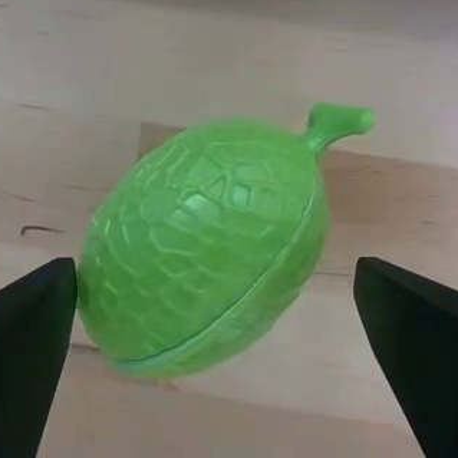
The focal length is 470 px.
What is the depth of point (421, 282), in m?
0.091
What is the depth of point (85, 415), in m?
0.161
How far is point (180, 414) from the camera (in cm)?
15.8
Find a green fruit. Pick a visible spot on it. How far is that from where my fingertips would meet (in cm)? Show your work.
Where the fingertips would meet: pixel (229, 278), depth ≈ 10.9 cm
Green fruit: pixel (210, 223), depth ≈ 9.2 cm
Ahead = object depth − fingertip depth = 9.2 − 10.9 = -1.7 cm
Right of the fingertips ≈ -0.5 cm
Down from the fingertips ≈ -1.4 cm
Total distance = √(ahead² + right² + down²) = √((-1.7)² + (-0.5)² + (-1.4)²) = 2.3 cm
